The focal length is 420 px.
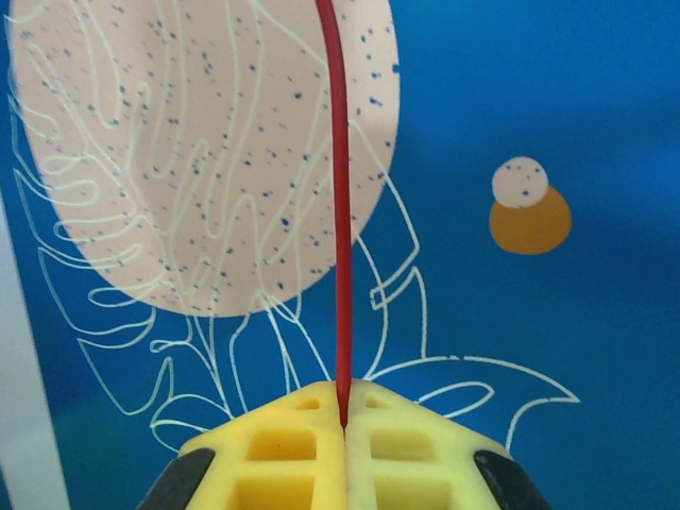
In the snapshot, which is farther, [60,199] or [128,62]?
[60,199]

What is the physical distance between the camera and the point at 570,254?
0.138 meters

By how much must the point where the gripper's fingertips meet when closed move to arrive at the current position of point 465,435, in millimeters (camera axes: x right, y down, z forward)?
(20, -4, -25)

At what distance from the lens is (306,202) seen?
17.9cm

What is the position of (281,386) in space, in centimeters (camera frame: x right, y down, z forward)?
(-2.9, 6.7, 21.4)

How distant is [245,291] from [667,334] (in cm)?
16.9

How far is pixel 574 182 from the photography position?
13.2 centimetres

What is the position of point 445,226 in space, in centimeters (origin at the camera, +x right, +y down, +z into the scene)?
(4.0, -1.0, 15.4)

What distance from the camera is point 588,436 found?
0.150m

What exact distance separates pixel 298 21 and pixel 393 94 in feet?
0.159

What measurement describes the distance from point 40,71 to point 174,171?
0.359 feet

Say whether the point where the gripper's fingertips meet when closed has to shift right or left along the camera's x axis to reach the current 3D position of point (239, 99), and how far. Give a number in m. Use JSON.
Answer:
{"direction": "left", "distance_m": 0.044}

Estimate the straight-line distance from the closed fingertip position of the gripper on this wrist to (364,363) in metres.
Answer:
0.094

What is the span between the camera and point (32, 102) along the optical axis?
0.801ft

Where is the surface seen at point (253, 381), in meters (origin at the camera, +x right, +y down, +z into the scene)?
(-0.045, 0.068, 0.222)

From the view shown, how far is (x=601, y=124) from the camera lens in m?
0.125

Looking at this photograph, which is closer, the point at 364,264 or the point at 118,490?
the point at 364,264

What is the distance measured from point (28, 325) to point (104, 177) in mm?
167

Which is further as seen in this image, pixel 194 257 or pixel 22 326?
pixel 22 326

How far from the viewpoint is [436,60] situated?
141 mm

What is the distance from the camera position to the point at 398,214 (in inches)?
6.34

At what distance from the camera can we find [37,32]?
226 mm

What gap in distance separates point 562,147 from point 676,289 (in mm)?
56

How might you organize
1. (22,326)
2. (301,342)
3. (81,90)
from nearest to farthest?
1. (301,342)
2. (81,90)
3. (22,326)

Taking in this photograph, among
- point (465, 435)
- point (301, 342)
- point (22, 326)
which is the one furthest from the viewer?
point (22, 326)

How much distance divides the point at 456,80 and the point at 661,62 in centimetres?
5.6

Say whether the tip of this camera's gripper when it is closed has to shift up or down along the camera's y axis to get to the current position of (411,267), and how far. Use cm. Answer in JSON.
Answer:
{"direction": "up", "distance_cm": 2.9}
